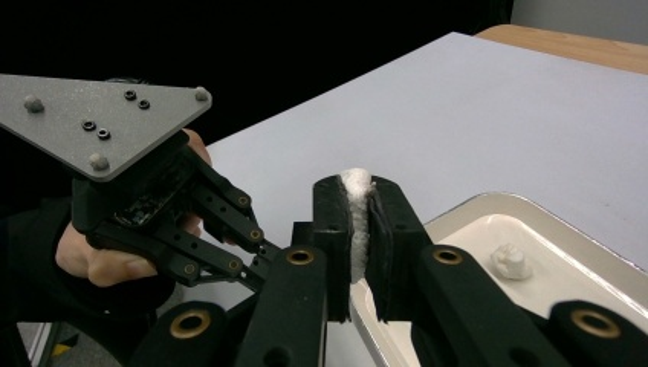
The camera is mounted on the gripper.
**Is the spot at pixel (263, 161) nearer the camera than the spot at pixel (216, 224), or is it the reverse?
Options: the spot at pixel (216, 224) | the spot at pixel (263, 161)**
the spot at pixel (216, 224)

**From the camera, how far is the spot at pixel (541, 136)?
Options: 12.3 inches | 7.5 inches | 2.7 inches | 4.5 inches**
12.3 inches

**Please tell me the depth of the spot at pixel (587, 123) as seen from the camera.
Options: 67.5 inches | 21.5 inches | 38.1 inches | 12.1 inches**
12.1 inches

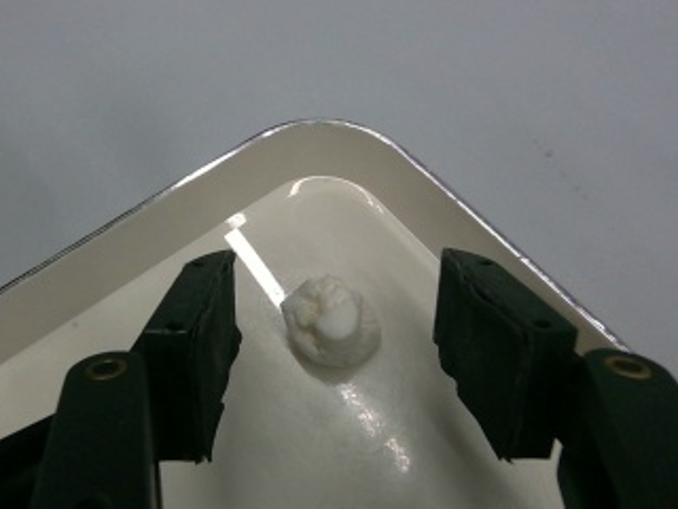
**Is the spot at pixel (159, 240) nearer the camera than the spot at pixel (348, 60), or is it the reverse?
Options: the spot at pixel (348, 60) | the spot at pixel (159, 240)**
the spot at pixel (159, 240)

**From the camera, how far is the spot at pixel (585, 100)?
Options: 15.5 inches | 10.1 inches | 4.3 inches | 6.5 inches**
6.5 inches

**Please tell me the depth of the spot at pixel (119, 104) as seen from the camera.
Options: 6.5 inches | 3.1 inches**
6.5 inches

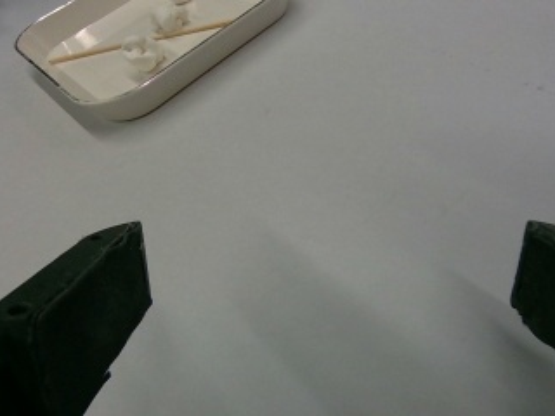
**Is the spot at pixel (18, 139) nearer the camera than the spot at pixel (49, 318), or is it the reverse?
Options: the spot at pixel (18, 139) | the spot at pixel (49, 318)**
the spot at pixel (49, 318)

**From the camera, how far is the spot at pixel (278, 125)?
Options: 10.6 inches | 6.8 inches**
6.8 inches

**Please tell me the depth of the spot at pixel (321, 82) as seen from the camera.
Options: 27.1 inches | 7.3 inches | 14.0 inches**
7.3 inches

